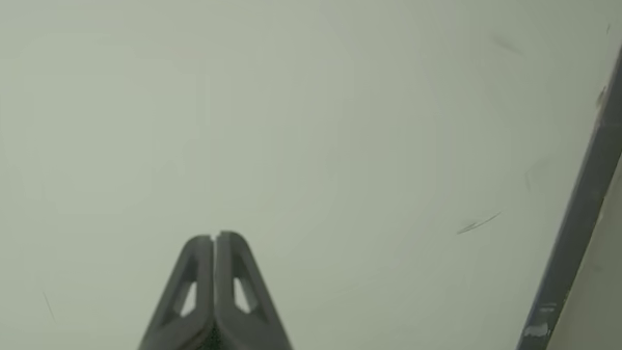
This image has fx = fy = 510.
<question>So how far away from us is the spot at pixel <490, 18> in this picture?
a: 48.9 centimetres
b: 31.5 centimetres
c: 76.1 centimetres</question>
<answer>c</answer>
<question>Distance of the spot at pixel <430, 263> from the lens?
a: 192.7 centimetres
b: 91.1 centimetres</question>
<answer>b</answer>
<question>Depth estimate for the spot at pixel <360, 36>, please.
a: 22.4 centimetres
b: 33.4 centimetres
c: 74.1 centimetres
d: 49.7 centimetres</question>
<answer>c</answer>
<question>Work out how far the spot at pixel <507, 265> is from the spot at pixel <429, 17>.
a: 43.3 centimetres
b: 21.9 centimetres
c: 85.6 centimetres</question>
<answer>a</answer>
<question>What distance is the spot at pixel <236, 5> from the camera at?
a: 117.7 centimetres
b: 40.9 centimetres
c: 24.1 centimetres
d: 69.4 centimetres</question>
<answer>d</answer>
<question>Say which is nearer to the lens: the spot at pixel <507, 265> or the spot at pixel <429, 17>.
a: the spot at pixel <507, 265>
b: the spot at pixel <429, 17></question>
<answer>b</answer>
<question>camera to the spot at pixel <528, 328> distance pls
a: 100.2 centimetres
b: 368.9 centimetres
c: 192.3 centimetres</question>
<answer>a</answer>
